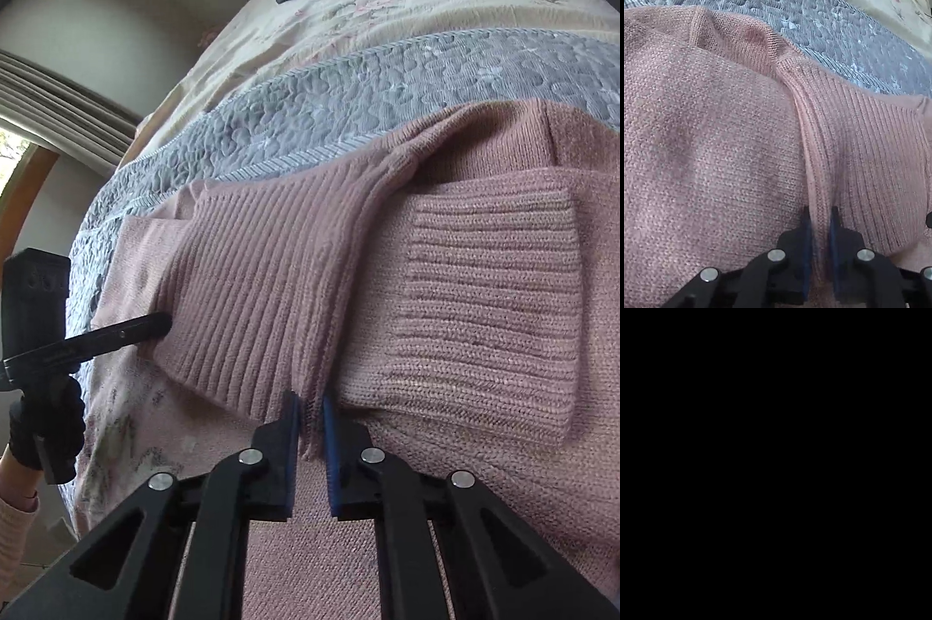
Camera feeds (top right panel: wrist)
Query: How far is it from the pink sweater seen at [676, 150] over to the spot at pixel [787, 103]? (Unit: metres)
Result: 0.076 m
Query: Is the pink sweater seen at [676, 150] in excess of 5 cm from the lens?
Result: yes
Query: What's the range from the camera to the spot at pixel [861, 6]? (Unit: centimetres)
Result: 30.0 cm.
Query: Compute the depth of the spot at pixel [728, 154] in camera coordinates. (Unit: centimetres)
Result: About 10.4 cm.
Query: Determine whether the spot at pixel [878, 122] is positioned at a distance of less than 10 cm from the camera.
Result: no
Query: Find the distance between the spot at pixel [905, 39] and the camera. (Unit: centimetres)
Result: It's 36.2 cm away.
